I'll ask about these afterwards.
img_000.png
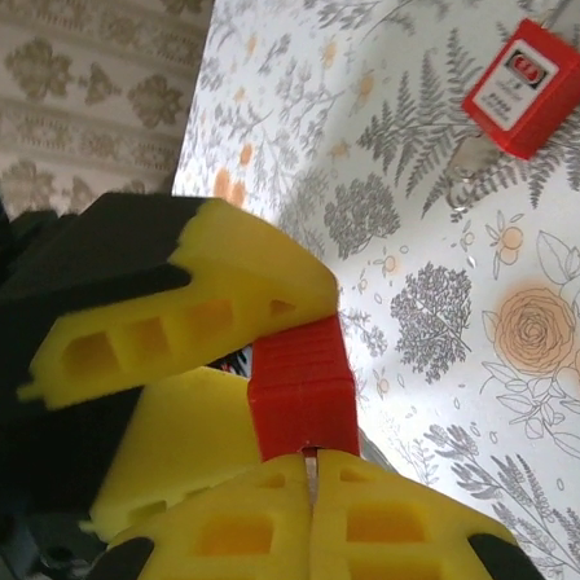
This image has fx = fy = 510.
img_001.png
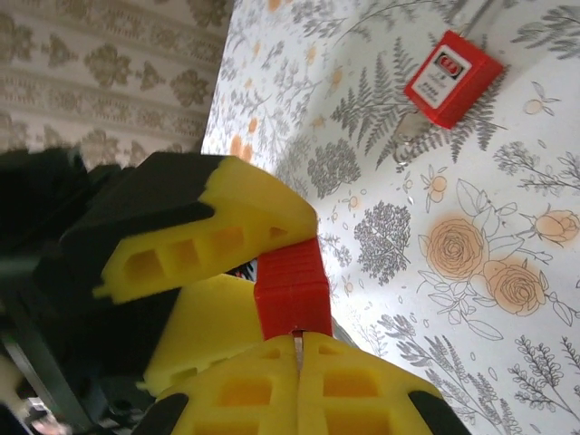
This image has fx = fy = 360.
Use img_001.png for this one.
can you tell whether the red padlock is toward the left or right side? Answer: Right
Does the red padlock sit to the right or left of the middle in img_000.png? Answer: Right
